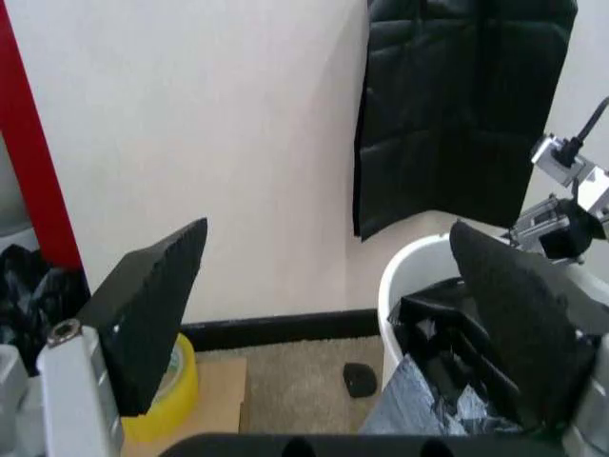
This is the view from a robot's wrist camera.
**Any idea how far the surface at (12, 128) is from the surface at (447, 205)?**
31.7 in

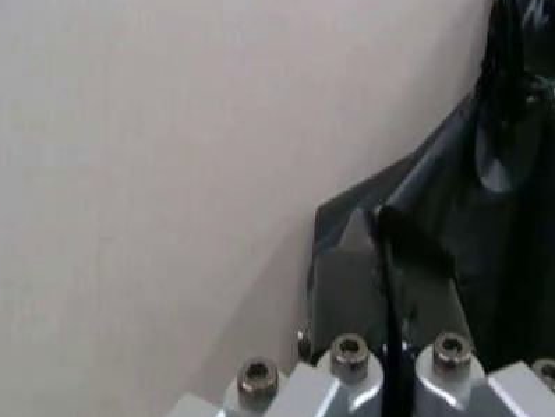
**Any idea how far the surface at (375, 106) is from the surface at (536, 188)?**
5.2 in

